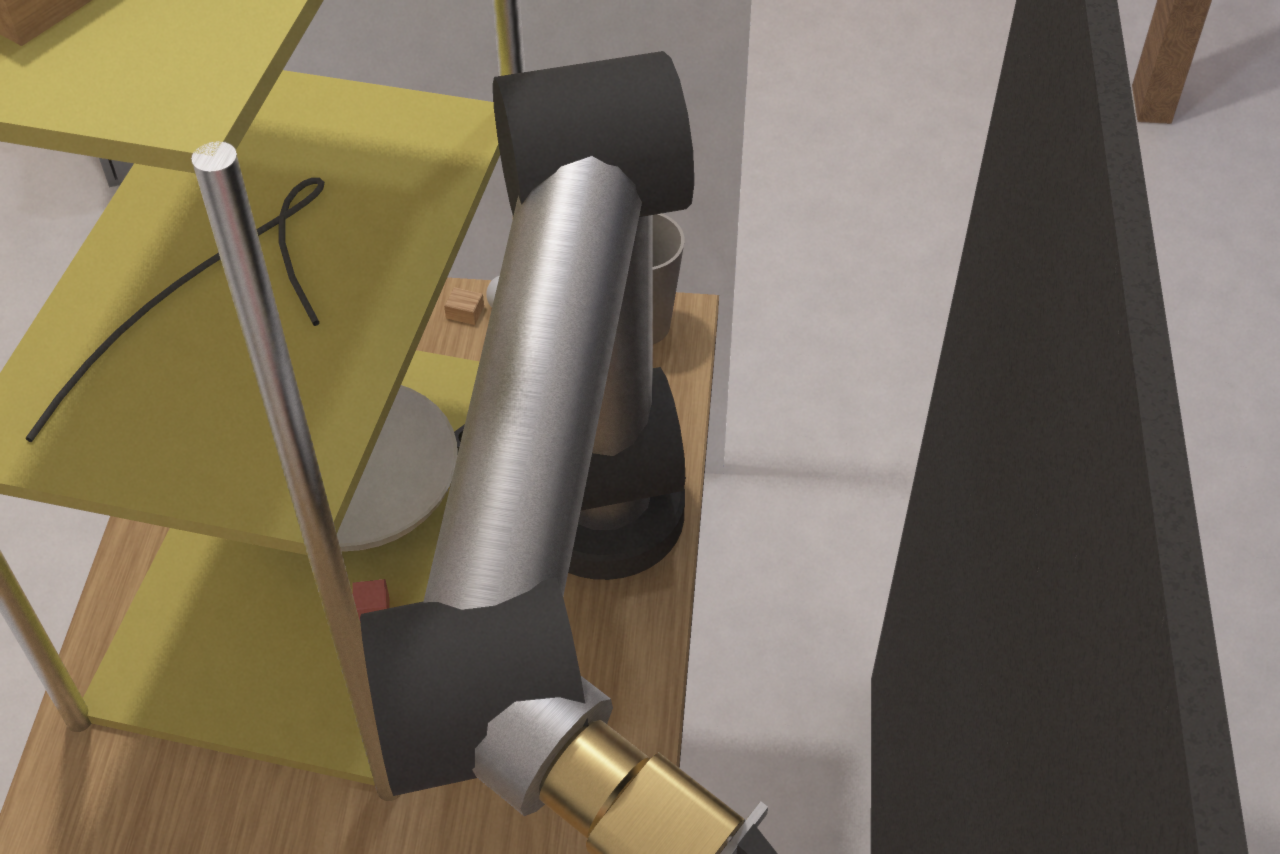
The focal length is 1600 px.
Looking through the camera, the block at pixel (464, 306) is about 1.52 meters away.
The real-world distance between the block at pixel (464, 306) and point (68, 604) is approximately 0.97 meters.
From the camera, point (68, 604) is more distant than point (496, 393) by 1.23 meters.
